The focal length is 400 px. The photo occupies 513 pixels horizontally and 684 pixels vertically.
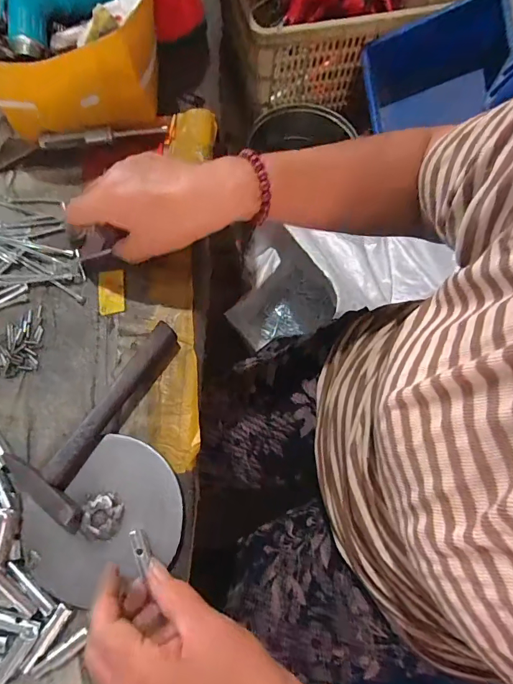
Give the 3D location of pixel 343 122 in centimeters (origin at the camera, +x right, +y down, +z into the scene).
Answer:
(23.2, -59.2, 112.5)

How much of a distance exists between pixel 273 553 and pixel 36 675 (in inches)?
10.91

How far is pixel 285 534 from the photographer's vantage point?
1.667 ft

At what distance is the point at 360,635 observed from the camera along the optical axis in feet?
1.39

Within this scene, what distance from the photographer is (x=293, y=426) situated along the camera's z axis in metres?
0.51

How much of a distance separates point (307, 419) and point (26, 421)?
312 millimetres

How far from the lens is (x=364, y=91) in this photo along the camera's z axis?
1.23m

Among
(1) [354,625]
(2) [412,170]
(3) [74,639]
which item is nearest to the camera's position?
(3) [74,639]

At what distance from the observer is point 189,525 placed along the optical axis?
1.049 feet

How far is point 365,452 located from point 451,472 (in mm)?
126

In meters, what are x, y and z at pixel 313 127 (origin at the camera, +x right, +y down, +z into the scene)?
(0.152, -0.578, 1.124)

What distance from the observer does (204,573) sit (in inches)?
19.26

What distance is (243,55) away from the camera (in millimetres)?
1242

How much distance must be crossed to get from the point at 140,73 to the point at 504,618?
53.1cm

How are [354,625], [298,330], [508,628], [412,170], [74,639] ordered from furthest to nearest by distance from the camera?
1. [298,330]
2. [354,625]
3. [412,170]
4. [74,639]
5. [508,628]

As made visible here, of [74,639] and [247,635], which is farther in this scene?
[74,639]

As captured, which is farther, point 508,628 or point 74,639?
point 74,639

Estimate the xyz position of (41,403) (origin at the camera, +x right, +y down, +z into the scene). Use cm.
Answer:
(-19.1, 5.6, 34.9)

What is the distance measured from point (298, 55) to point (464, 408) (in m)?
1.16

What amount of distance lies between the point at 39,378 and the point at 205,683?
0.27 metres

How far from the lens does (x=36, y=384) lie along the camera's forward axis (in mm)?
355

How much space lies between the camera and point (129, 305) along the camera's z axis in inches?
14.88

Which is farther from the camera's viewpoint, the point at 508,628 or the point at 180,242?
the point at 180,242
